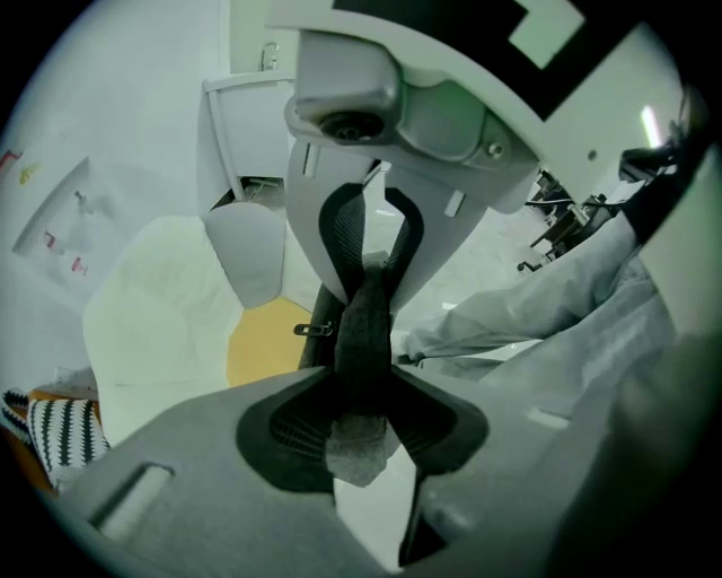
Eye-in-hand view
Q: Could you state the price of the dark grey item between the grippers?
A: The price of the item cannot be determined from the photo.
Q: Give the depth of the dark grey woven webbing strap @ (x=363, y=322) relative to the camera. Tell me briefly.
A: Its depth is about 8.6 cm.
Q: For the point at (x=301, y=316) and the point at (x=420, y=234), whose distance to the camera is larger? Tell me briefly.
A: That would be the point at (x=301, y=316).
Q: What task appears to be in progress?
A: Handling a dark, zipped fabric item
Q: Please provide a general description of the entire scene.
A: A wide-angle view shows two grippers with black fingers, one at the top and one at the bottom, on either side of a dark grey, fabric-like item with a zip pull beside it. Pale and yellow surfaces lie to the left, along with a black-and-white patterned item near the edge. Grey clothing, apparently worn by a person, is visible on the right.
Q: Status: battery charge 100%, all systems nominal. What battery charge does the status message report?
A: The status message reports a battery charge of 100%.
